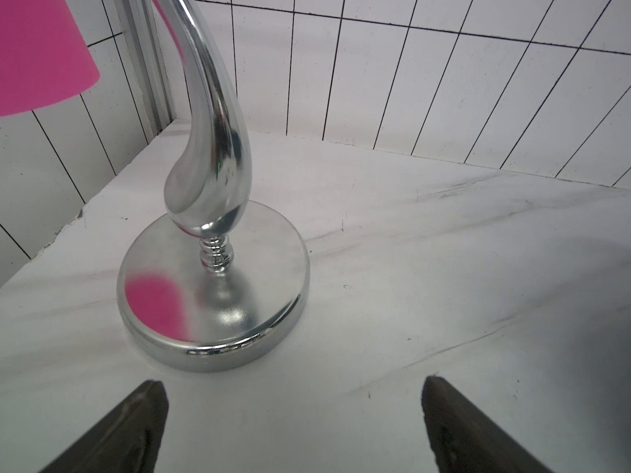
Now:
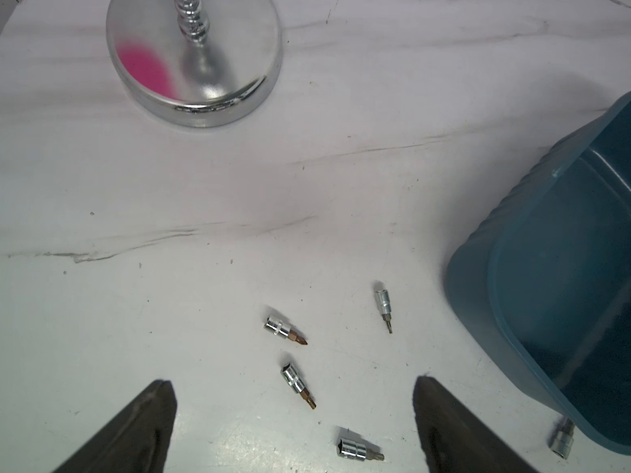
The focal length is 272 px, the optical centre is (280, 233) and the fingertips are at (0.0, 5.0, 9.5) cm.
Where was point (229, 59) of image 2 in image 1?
[252, 282]
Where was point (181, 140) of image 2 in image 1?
[193, 391]
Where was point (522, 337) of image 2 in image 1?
out of view
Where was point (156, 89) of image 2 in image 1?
[168, 332]
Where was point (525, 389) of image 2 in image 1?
out of view
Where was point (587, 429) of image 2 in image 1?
out of view
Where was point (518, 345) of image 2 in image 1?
out of view
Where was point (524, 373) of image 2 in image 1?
out of view
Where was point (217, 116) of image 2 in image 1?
[242, 353]
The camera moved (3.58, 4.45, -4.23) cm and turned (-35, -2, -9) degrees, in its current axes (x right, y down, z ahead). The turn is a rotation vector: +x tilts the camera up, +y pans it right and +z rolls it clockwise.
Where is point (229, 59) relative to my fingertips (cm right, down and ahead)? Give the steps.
Same point in image 1: (252, 282)
Lens distortion: small, but non-square pixels can throw off triangulation
Estimated depth: about 22.9 cm
Right of the camera: about -4.3 cm
Down from the camera: about -13.8 cm
From the fingertips = (right, down, depth) - fingertips = (-4.3, -13.8, 22.9) - (0.0, 5.0, 9.5) = (-4.3, -18.8, 13.4) cm
Is that point where the fingertips would close? no
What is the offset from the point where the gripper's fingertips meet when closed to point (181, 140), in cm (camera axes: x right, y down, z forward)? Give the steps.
Same point in image 1: (193, 391)
Lens distortion: small, but non-square pixels can throw off triangulation
Estimated depth: about 23.2 cm
Right of the camera: about -8.5 cm
Down from the camera: about -7.5 cm
From the fingertips = (right, down, depth) - fingertips = (-8.5, -7.5, 23.2) - (0.0, 5.0, 9.5) = (-8.5, -12.5, 13.7) cm
Is that point where the fingertips would close? no
